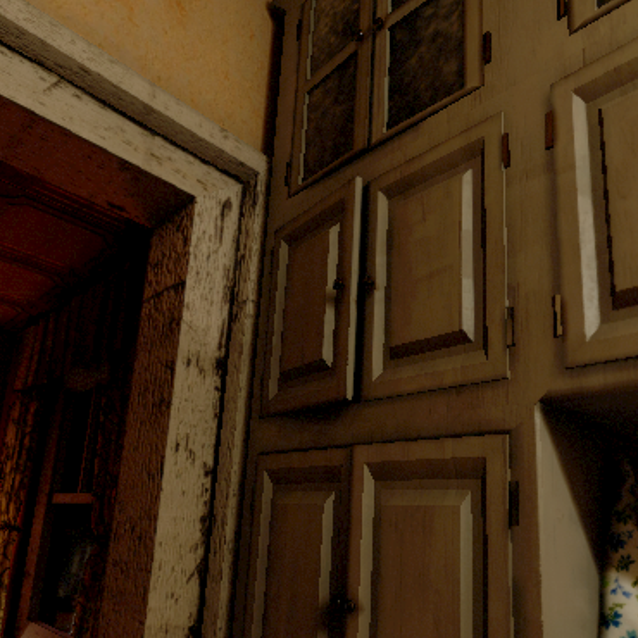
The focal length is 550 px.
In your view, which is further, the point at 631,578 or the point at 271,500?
the point at 271,500

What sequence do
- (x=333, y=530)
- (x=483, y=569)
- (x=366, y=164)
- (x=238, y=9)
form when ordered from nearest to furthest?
(x=483, y=569), (x=333, y=530), (x=366, y=164), (x=238, y=9)

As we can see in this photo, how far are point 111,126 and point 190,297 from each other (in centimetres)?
40

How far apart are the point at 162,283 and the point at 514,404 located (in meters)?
0.93

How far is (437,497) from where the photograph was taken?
2.82ft

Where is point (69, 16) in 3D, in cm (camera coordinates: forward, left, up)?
(128, 54, 64)

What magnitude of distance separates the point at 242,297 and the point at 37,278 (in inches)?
119

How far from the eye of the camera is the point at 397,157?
1193mm

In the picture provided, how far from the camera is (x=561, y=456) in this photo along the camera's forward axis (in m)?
0.83

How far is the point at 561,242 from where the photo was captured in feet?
2.83

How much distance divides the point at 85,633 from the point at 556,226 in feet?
8.14

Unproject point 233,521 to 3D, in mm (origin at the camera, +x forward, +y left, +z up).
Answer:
(1201, 196, -466)

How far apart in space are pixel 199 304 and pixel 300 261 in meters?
0.27

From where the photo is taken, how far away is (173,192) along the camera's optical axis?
1.40 meters

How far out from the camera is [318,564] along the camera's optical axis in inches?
38.6

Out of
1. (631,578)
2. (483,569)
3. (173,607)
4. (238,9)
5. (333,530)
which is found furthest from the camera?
(238,9)

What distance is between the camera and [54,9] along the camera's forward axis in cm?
126

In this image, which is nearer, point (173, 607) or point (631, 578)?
point (631, 578)

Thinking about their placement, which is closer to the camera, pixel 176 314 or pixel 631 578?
pixel 631 578

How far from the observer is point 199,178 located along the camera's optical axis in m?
1.43

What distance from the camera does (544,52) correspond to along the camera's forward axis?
3.32 ft

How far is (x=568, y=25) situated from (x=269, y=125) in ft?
2.86

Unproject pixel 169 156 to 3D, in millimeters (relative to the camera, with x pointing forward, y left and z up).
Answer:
(1381, 359, 378)
